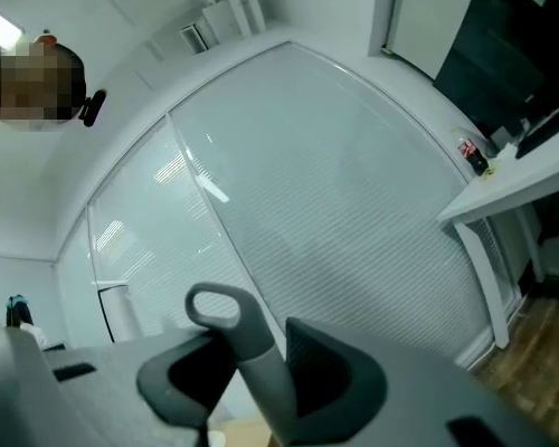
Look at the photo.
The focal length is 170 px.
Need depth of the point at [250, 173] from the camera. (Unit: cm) about 78.5 cm
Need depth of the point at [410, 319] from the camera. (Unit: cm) about 54.4 cm
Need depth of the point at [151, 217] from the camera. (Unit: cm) about 83.0 cm
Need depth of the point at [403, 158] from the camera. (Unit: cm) about 68.4 cm
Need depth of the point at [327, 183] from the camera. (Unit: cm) about 71.8 cm
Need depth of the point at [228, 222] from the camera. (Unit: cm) about 74.7 cm
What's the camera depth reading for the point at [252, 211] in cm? about 74.1 cm
